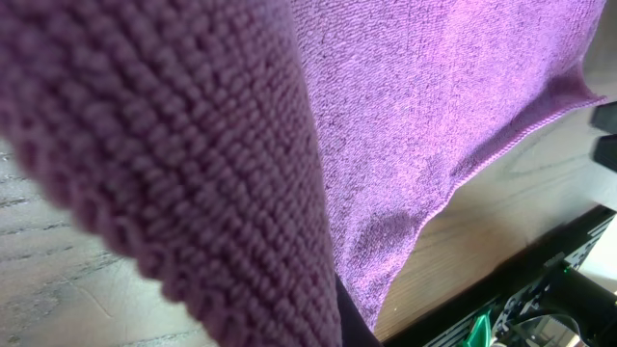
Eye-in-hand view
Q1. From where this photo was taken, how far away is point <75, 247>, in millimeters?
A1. 104

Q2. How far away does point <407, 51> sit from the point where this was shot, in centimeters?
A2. 13.4

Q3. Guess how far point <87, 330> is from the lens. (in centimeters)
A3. 12.2

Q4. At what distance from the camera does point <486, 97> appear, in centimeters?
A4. 18.2

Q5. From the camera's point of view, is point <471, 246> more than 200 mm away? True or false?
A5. true

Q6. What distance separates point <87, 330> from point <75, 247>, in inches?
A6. 1.6

